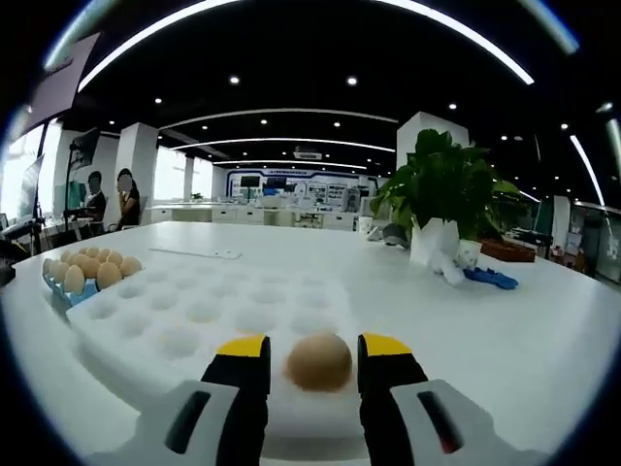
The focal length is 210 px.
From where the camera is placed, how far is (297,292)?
0.236 metres

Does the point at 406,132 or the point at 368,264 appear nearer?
the point at 368,264

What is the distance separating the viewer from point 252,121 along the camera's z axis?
4186 mm

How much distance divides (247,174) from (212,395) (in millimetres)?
6561

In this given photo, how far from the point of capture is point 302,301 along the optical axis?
0.214 metres

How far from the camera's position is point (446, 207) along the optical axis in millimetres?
372

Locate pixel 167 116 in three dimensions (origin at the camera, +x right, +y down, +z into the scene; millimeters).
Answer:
(-3255, -2780, 3027)

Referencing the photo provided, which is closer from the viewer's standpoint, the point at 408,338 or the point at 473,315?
the point at 408,338

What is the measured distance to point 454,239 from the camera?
0.406 meters

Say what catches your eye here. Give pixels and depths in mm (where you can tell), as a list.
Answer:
- white table [543,340]
- potted plant [446,204]: 370 mm
- white foam tray [175,320]: 141 mm
- tan egg [318,361]: 102 mm

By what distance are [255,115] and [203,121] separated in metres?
1.415

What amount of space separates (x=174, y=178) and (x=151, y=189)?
4.801 ft

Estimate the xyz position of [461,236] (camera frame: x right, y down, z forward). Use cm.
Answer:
(34.5, -1.1, 38.9)

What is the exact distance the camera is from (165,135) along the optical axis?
13.148ft

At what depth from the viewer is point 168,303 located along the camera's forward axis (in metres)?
0.166

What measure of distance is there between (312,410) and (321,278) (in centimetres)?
20.8

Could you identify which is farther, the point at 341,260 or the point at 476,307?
the point at 341,260

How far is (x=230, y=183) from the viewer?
5943mm
